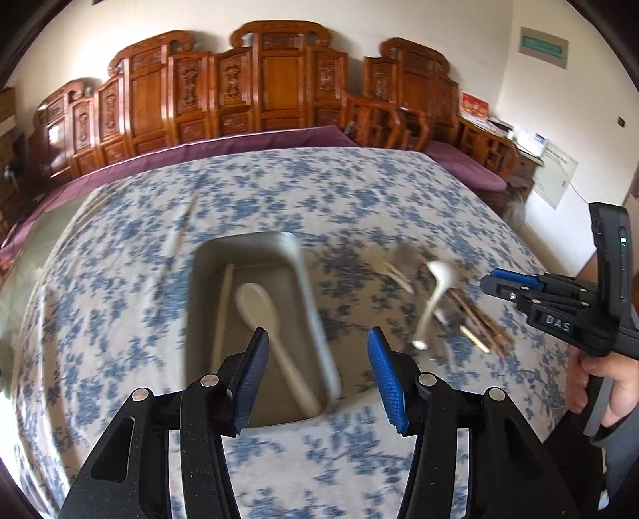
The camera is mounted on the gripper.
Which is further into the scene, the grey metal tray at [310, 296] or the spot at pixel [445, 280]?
Probably the spot at pixel [445, 280].

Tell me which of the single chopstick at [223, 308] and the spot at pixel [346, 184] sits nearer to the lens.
I'd say the single chopstick at [223, 308].

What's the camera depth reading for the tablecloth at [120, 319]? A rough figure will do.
Roughly 24 cm from the viewpoint.

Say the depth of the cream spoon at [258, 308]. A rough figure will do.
Roughly 25 cm from the viewpoint.

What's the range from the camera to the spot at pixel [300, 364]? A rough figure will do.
Close to 23 cm.

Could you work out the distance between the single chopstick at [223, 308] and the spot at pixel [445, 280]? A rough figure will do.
Looks like 28 cm.

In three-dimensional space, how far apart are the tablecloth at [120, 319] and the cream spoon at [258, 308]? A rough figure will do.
It comes to 20 cm.

